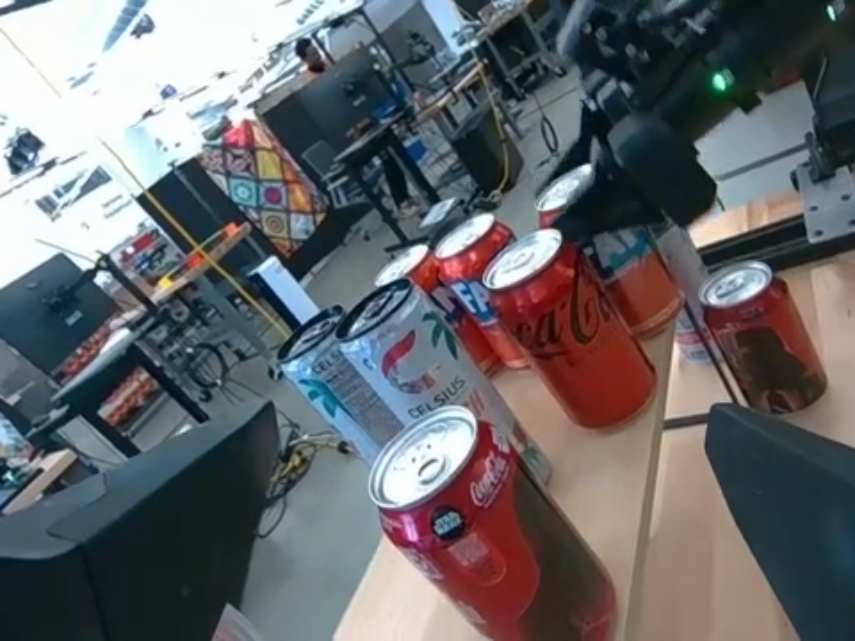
Prompt: After a quarter turn clockwise, is the dark red can at (754, 321) above or below the silver can at (403, 348)?
Response: below

Prompt: Does a push to the left in the image carry the silver can at (403, 348) away from or toward the dark red can at (754, 321)?
Response: away from

